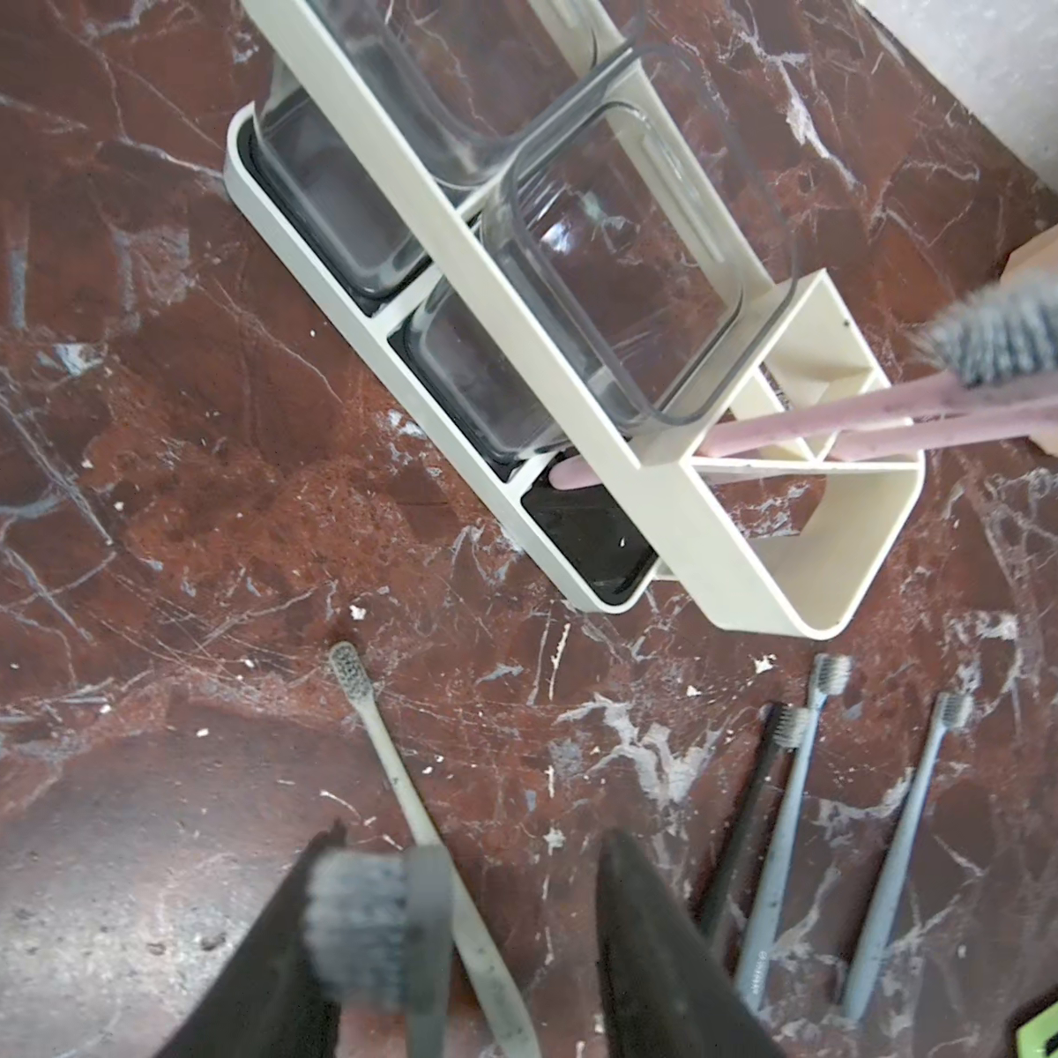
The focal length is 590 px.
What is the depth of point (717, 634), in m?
0.302
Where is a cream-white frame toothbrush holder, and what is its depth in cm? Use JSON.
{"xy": [813, 365], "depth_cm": 19.2}
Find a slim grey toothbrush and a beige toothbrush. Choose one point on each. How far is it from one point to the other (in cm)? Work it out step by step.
Slim grey toothbrush: pixel (954, 703), depth ≈ 36.2 cm
Beige toothbrush: pixel (489, 979), depth ≈ 23.3 cm
Gap across the image ≈ 29.6 cm
Depth gap = 36.2 − 23.3 = 12.9 cm
Total distance = √(gap across the image² + depth gap²) = √(29.6² + 12.9²) = 32.3 cm
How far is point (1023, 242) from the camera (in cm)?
44.7
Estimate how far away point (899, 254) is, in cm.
38.1
